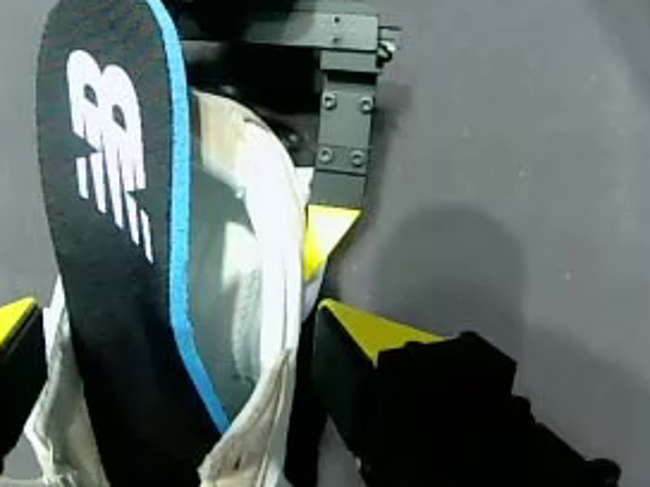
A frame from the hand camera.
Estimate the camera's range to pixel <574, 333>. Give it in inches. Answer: 9.1
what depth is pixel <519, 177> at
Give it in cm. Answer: 23.9
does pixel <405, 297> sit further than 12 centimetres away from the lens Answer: Yep.
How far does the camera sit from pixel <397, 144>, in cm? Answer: 24.6
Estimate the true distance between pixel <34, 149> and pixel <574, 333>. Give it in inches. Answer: 12.5
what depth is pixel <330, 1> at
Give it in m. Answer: 0.162
